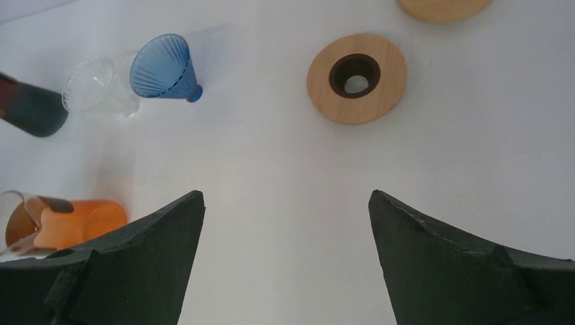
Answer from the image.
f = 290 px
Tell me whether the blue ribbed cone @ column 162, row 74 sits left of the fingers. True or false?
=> True.
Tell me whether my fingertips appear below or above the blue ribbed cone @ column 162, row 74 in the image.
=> Below.
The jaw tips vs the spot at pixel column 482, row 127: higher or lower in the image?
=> Lower.
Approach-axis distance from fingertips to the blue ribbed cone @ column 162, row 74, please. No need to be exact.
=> 27 centimeters forward.
